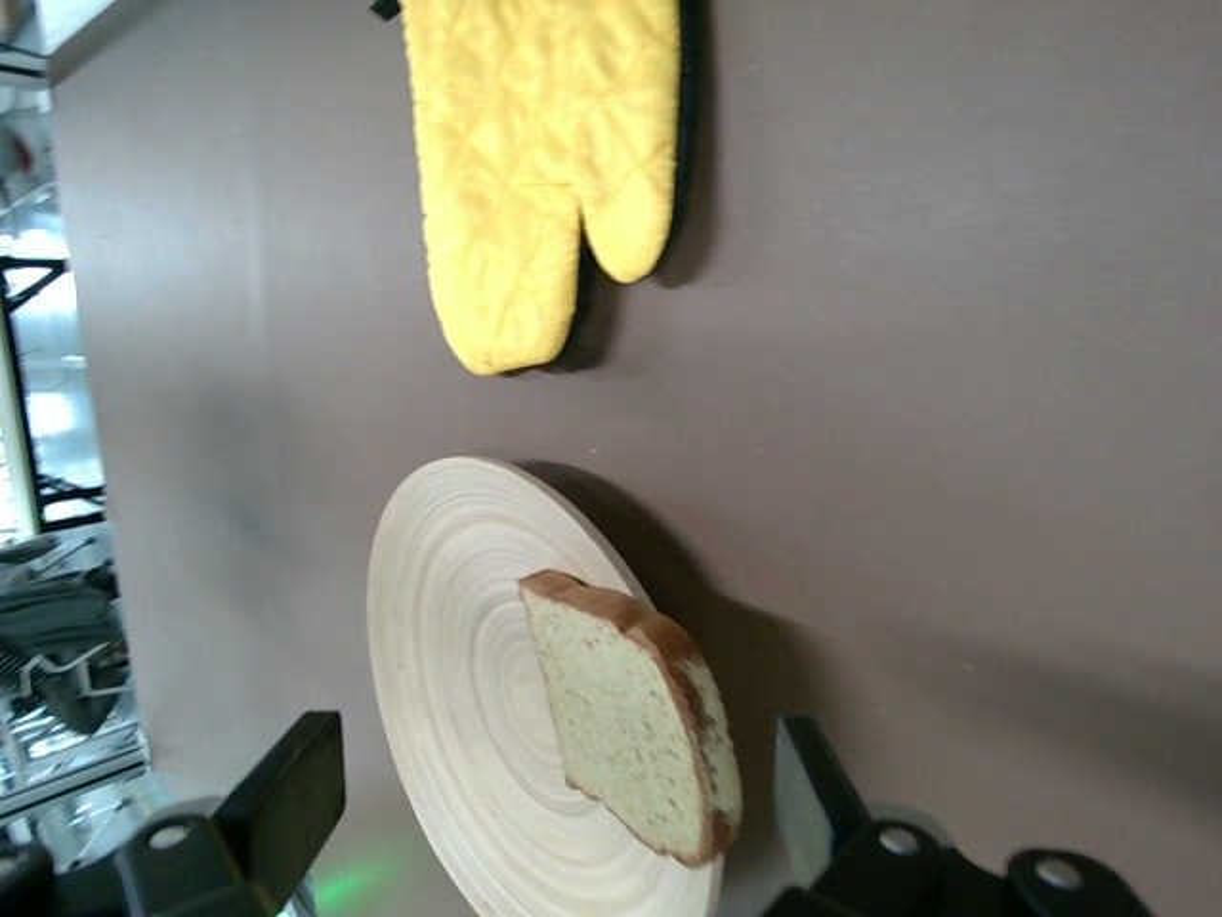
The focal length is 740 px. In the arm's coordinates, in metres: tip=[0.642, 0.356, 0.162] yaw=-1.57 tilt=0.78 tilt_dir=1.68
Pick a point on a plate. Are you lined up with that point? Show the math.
Plate: at (527, 849)
Going straight down, the gripper lands at: (885, 557)
Gap right in the image ≈ -0.197 m
Gap up in the image ≈ -0.221 m
Image right, in the arm's axes = (cos(yaw), sin(yaw)) = (cos(-1.57), sin(-1.57)) = (0.001, -1.000)
Image up, in the arm's axes = (-sin(yaw), cos(yaw)) = (1.000, 0.001)
Move = gap right × image right + gap up × image up = -0.197 × (0.001, -1.000) + (-0.221) × (1.000, 0.001) = (-0.221, 0.197) m
New position = tip + move = (0.642, 0.356) + (-0.221, 0.197) = (0.421, 0.553) m
Distance to move = √((-0.221)² + 0.197²) = 0.296 m
Lined up (within 0.02 m)? 0.296 ≥ 0.02, so no
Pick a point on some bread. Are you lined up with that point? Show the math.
Bread: at (638, 715)
Going straight down, the gripper lands at: (885, 557)
Gap right in the image ≈ -0.070 m
Gap up in the image ≈ -0.066 m
Image right, in the arm's axes = (cos(yaw), sin(yaw)) = (cos(-1.57), sin(-1.57)) = (0.001, -1.000)
Image up, in the arm's axes = (-sin(yaw), cos(yaw)) = (1.000, 0.001)
Move = gap right × image right + gap up × image up = -0.070 × (0.001, -1.000) + (-0.066) × (1.000, 0.001) = (-0.066, 0.070) m
New position = tip + move = (0.642, 0.356) + (-0.066, 0.070) = (0.576, 0.426) m
Distance to move = √((-0.066)² + 0.070²) = 0.096 m
Lined up (within 0.02 m)? 0.096 ≥ 0.02, so no
